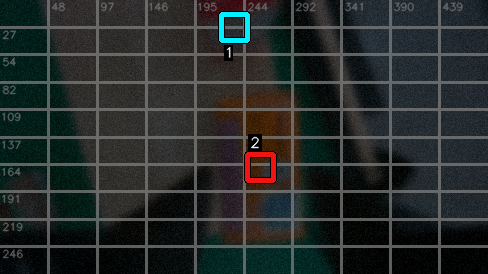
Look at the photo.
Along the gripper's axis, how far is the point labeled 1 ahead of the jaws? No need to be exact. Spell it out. Five centimetres
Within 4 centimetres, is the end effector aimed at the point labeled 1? Nope
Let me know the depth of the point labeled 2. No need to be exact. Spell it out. Eleven centimetres
